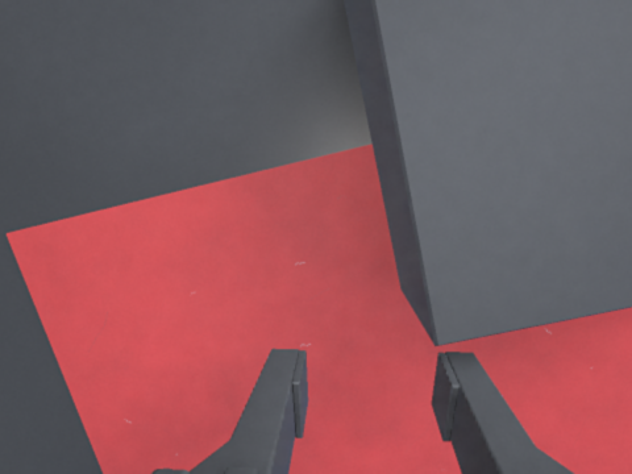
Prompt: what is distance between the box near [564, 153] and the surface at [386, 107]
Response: About 4.7 cm.

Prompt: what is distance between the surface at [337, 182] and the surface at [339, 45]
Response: About 5.6 cm.

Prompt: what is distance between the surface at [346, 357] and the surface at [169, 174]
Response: About 11.7 cm.

